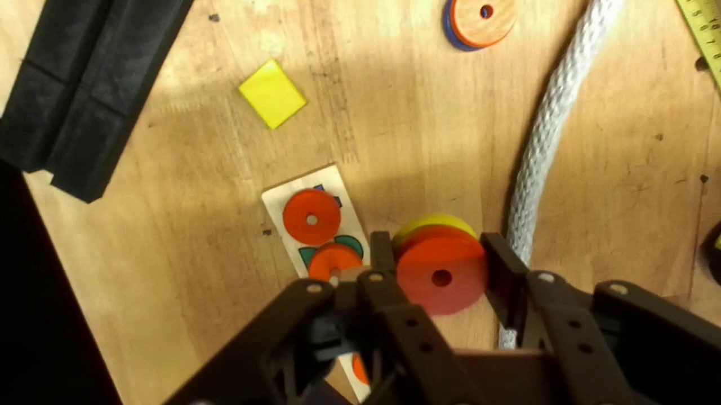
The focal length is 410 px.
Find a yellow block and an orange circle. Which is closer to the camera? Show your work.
Yellow block: at (273, 95), depth: about 25.3 cm
Orange circle: at (441, 295), depth: about 15.1 cm
Compare the depths: 15.1 < 25.3
Closer to the camera: orange circle
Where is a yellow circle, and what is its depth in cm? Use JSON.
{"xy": [439, 220], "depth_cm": 15.9}
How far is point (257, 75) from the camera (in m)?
0.249
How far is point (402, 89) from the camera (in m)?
0.262
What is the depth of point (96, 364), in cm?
32.8
